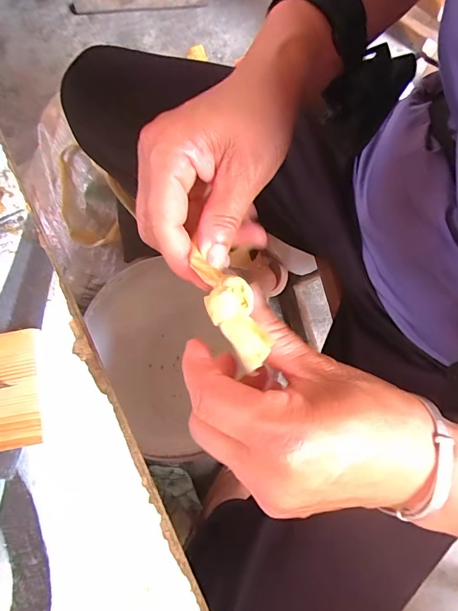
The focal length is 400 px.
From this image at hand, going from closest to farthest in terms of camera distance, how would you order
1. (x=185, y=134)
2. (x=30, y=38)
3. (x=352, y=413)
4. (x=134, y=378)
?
(x=352, y=413) → (x=185, y=134) → (x=134, y=378) → (x=30, y=38)

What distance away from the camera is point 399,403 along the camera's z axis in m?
0.177

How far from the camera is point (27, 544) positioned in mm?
243

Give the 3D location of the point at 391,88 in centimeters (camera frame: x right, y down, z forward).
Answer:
(10.5, -14.1, 25.8)

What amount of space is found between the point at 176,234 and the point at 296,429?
0.372ft

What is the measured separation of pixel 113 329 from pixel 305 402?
0.482m

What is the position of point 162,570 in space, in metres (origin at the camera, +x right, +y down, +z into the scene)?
(-0.039, 0.157, 0.236)

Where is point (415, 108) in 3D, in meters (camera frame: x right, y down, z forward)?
(0.152, -0.160, 0.324)

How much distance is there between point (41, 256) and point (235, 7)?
970 mm

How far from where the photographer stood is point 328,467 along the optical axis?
0.155 m

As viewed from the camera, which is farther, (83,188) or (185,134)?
(83,188)

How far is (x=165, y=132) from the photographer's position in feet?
0.627

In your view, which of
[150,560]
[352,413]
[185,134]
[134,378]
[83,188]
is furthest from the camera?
[134,378]

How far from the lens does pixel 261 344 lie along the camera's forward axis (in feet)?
0.604

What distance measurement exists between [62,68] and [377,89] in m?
0.922

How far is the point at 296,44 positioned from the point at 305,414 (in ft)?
0.615

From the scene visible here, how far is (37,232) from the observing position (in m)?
0.287

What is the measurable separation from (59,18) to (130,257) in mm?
723

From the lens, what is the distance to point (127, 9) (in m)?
0.939

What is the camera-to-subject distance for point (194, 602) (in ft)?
0.763

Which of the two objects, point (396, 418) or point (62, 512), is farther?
point (62, 512)

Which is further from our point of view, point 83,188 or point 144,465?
point 83,188

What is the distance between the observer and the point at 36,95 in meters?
0.887
